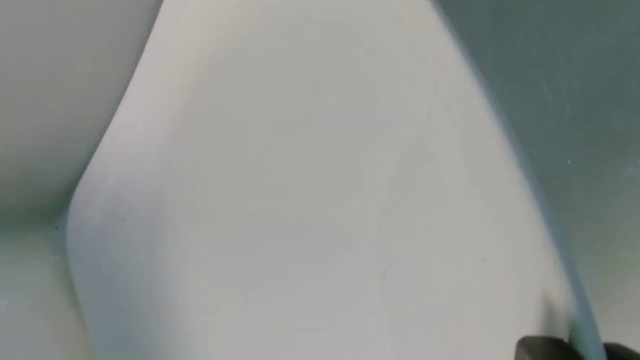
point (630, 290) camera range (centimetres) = 22
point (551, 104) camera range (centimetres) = 24
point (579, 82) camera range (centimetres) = 23
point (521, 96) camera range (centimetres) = 24
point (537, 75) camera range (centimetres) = 24
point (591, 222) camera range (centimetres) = 23
